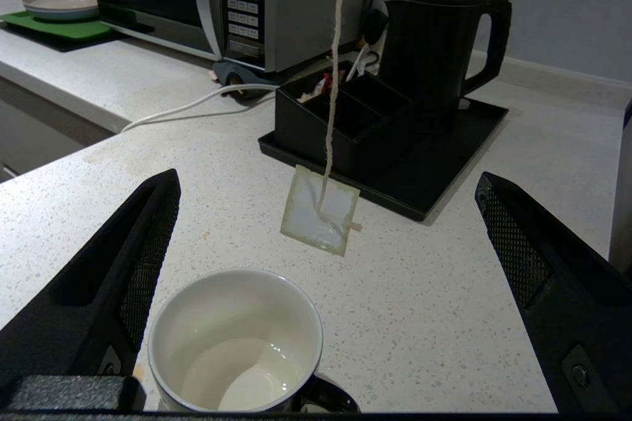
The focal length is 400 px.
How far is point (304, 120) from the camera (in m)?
0.475
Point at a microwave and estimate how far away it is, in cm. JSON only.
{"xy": [247, 20], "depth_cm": 65.7}
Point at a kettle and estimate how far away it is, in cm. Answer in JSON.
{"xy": [436, 11], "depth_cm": 50.3}
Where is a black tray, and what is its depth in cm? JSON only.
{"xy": [403, 185], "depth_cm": 47.7}
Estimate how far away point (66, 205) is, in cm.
43.8
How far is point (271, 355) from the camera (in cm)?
27.3
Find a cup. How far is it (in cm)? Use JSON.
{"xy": [236, 332], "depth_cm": 26.8}
